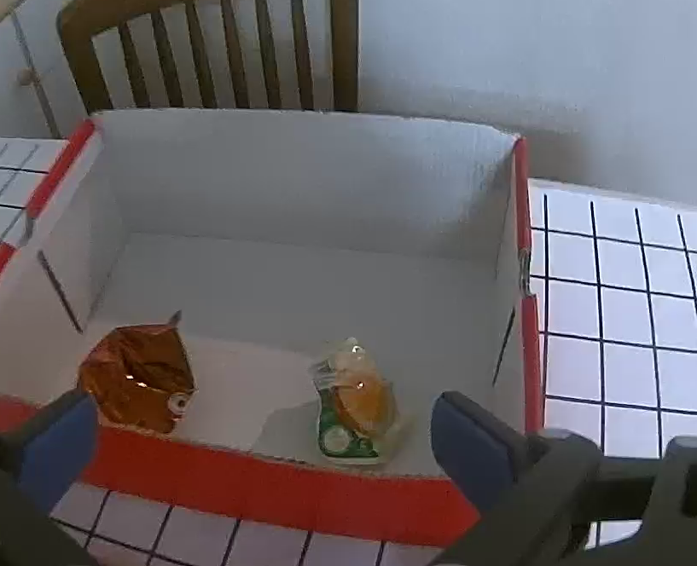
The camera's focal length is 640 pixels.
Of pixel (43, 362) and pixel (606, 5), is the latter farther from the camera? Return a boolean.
true
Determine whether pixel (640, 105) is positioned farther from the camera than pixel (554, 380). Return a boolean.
true
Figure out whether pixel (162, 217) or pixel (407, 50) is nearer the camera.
pixel (162, 217)
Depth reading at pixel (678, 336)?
15.3 in
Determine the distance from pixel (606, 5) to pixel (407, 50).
14.9 in
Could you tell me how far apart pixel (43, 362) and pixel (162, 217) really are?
5.6 in
